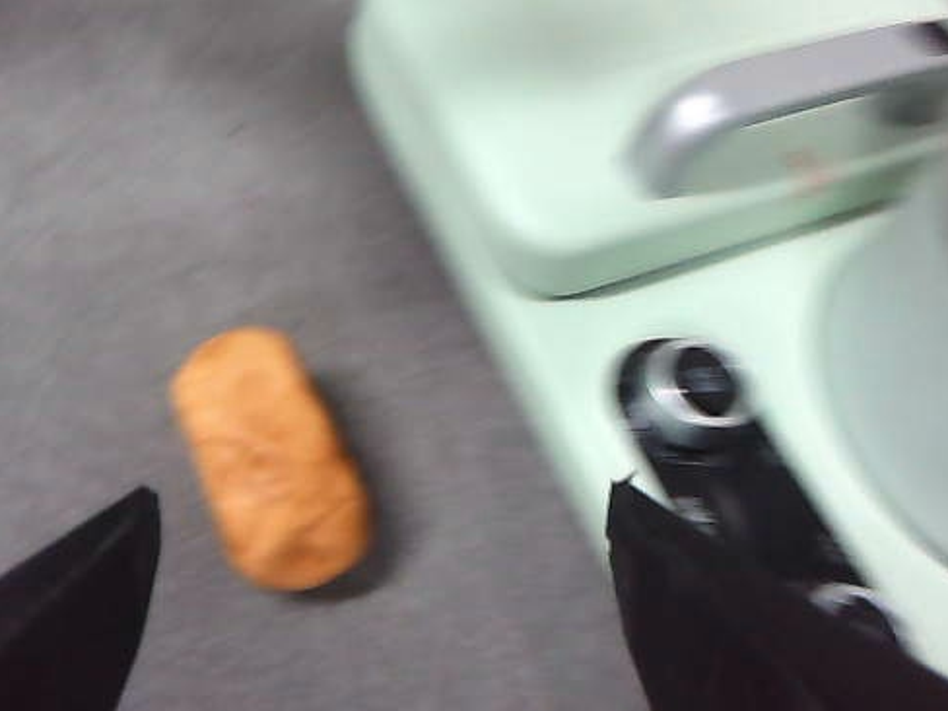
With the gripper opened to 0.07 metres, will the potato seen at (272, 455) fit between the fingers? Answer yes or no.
Yes
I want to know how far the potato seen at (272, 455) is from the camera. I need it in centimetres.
29.3 centimetres
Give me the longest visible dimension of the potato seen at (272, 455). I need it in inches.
3.7 inches
